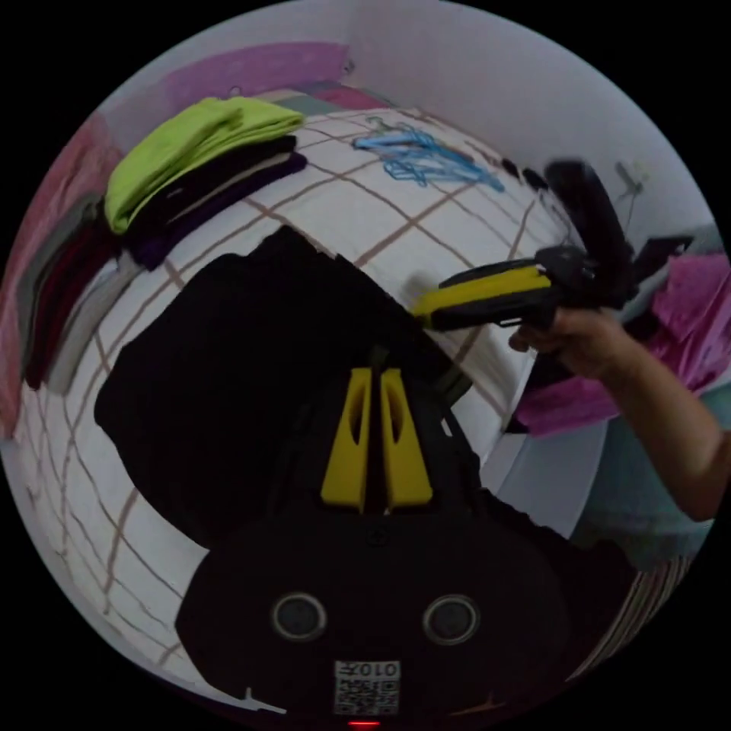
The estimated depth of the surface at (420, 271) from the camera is 31 centimetres.
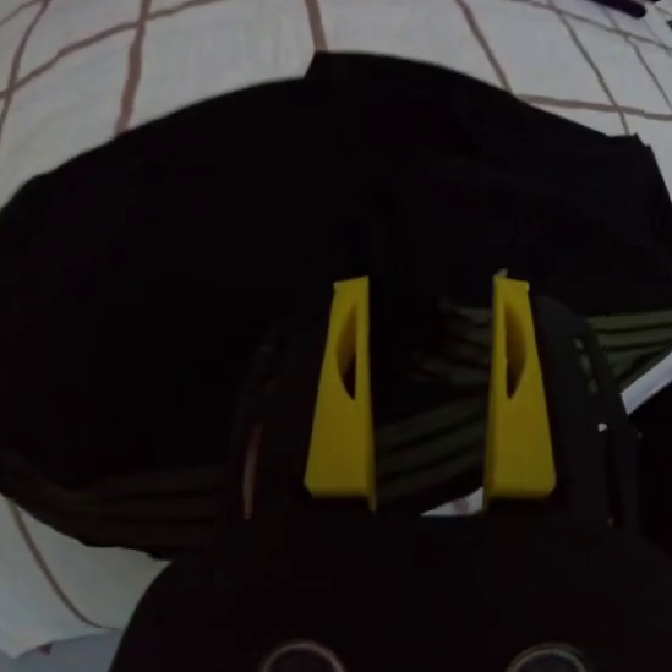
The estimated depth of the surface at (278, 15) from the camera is 26 centimetres.
